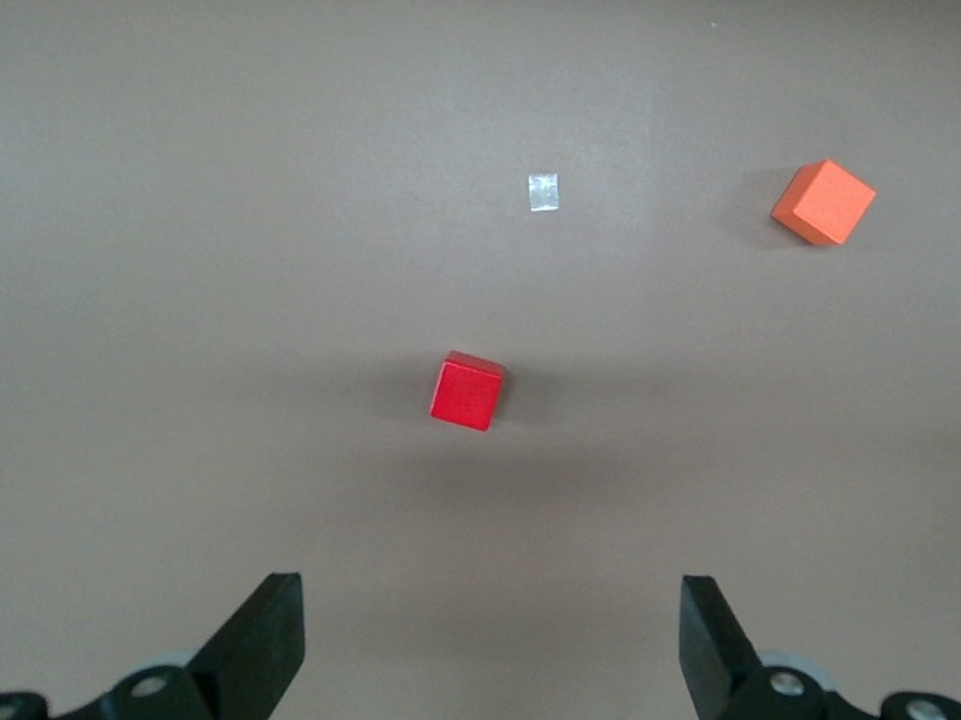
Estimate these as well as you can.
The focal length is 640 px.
Sweeping your eyes across from the left edge, would the orange cube at (824, 201) be seen before or after the midpoint?
after
Suppose the red block at (468, 383) gets towed away from the orange cube at (824, 201). Which side of the red block at (468, 383) is at the front, left or right?
left
